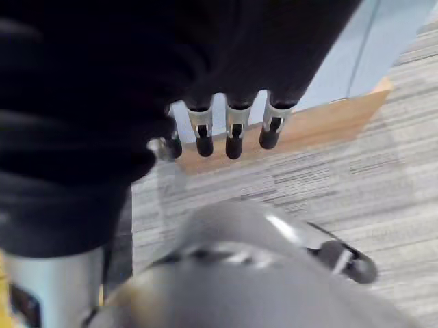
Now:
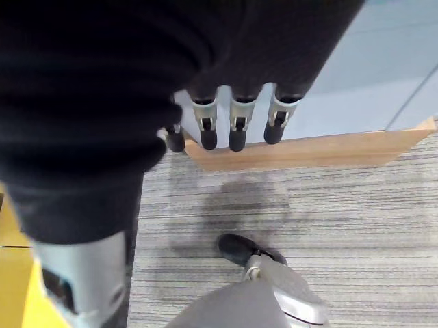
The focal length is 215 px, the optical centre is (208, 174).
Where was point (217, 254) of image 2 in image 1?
hidden
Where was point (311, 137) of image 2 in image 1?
hidden
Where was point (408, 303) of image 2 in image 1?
[410, 262]
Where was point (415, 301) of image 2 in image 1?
[415, 259]
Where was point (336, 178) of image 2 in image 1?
[315, 157]
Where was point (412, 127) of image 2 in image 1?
[370, 91]
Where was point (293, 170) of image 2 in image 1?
[275, 157]
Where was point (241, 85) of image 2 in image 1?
on the gripper
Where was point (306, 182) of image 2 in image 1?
[288, 166]
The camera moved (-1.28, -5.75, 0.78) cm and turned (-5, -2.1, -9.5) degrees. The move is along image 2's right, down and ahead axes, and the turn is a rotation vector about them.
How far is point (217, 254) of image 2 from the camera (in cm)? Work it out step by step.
Match in image 1: hidden, so can't triangulate
Depth by eye ≈ 59.0 cm
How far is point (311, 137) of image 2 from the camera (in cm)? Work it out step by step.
Match in image 1: hidden, so can't triangulate
Depth by eye ≈ 44.6 cm
